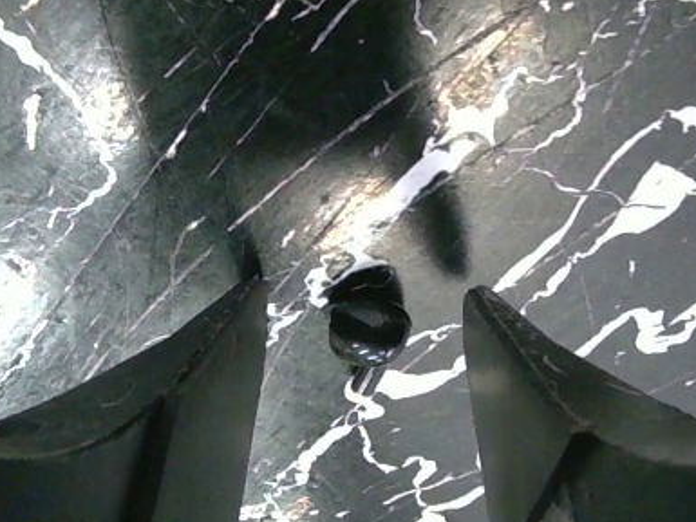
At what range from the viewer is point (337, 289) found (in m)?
0.155

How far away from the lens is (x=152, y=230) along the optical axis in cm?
14.0

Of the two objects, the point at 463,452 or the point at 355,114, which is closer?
the point at 355,114

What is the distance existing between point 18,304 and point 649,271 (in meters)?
0.139

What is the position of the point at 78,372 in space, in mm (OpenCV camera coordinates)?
(-60, 25, 162)

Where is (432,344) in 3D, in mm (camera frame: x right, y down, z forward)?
(20, 19, 168)

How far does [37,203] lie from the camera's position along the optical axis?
0.133 meters

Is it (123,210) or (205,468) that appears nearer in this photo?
(205,468)

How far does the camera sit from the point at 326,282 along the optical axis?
0.153 m

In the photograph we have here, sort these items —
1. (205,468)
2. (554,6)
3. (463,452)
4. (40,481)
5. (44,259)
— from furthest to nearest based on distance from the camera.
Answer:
1. (463,452)
2. (44,259)
3. (554,6)
4. (205,468)
5. (40,481)

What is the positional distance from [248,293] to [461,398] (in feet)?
0.239

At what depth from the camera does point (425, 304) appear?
160mm

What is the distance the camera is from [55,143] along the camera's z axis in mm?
126

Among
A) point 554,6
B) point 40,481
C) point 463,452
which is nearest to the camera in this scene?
point 40,481

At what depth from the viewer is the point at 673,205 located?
15.0 cm

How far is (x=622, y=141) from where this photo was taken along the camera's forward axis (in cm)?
13.9

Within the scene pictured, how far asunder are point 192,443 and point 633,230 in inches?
4.24

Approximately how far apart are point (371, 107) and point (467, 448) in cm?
10.8

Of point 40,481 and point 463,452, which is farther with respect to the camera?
point 463,452

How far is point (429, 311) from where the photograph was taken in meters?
0.162

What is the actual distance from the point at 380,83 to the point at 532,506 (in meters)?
0.074

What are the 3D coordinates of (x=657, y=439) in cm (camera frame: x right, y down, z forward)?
(3.0, 1.7, 6.8)

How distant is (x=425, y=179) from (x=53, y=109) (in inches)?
2.74
